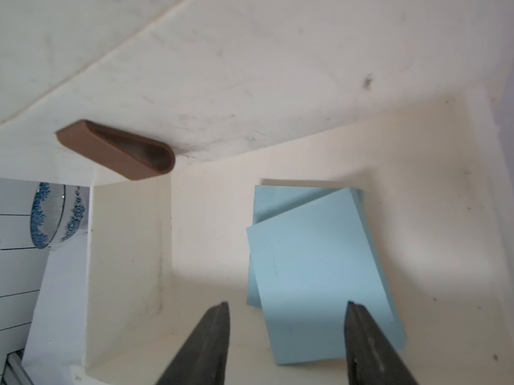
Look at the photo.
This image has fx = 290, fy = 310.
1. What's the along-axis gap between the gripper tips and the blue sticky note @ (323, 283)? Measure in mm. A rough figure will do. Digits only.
49
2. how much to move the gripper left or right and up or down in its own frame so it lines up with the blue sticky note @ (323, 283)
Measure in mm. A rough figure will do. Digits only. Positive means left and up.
[-20, -39]
